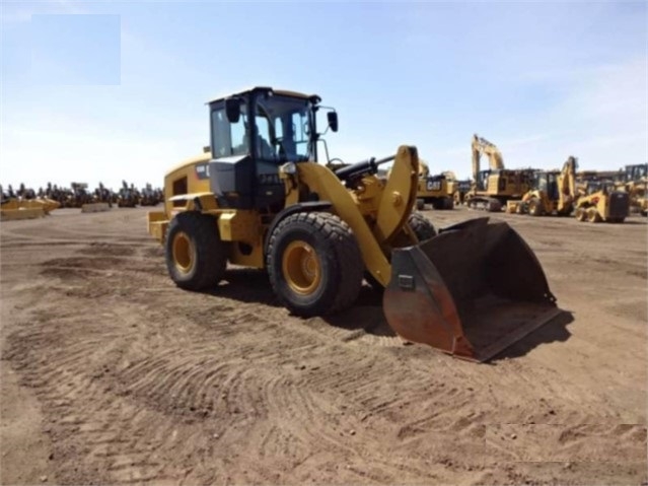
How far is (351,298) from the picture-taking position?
18.8 ft

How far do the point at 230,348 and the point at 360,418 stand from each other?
1.86 meters

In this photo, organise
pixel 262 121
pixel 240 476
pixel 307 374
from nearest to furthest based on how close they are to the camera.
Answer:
pixel 240 476
pixel 307 374
pixel 262 121

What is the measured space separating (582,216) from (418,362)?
22.3 m

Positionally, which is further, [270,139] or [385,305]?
[270,139]

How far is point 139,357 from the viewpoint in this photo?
4.80 meters

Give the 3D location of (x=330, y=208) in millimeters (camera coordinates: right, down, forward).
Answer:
(71, -403, 6297)

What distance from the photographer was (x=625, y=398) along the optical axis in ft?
12.6

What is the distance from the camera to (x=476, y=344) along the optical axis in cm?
479

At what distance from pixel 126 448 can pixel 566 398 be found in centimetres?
297

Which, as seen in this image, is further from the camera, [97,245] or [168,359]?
[97,245]

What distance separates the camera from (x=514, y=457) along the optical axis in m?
3.08

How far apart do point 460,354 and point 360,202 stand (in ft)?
7.96

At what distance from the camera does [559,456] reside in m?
3.08

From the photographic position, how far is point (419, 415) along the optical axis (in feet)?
11.8

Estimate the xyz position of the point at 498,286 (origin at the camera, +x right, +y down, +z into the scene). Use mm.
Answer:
(1975, 494, 6105)

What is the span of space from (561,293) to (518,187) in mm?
26104

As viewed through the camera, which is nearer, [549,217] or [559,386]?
[559,386]

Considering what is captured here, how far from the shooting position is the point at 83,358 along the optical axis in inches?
188

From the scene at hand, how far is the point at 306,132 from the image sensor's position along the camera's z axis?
7754 millimetres

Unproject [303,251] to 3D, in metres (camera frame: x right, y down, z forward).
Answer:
(-0.23, 0.09, 6.08)

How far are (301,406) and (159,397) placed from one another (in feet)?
3.49

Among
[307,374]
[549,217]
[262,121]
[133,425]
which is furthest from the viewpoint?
[549,217]
